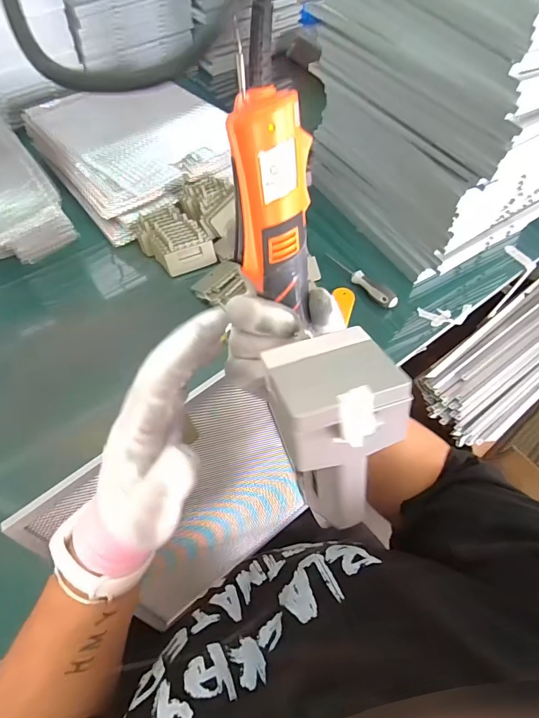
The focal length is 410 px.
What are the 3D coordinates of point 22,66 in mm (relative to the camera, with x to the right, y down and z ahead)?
(-493, -584, 816)

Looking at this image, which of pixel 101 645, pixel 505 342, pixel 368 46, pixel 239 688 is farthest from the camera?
pixel 505 342

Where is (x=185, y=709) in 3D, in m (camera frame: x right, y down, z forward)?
(-0.051, 0.213, 0.248)

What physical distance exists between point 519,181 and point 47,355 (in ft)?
2.695

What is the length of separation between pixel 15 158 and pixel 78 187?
119 millimetres

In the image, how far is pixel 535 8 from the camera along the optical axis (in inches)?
14.46

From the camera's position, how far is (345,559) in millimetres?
305

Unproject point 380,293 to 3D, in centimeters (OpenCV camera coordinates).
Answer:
(18.1, -10.7, 67.0)

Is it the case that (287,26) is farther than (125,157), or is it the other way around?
(287,26)

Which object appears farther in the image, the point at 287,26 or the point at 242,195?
the point at 287,26

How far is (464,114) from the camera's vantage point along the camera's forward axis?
0.474 metres

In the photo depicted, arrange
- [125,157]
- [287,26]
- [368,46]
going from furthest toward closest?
[287,26] > [125,157] > [368,46]

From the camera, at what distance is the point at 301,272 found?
0.868ft

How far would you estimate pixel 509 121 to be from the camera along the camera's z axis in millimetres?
435

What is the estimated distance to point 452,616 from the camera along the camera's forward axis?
0.757 feet

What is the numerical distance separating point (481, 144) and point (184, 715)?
1.948ft

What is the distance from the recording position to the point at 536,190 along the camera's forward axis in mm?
620

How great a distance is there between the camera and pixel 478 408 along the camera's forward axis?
77.3 cm

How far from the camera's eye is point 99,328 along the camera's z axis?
0.810 m

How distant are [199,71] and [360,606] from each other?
46.48 inches

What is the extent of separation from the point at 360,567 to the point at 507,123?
1.529 feet

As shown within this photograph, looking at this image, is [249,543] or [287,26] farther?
[287,26]

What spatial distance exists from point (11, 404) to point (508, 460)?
3.263 feet
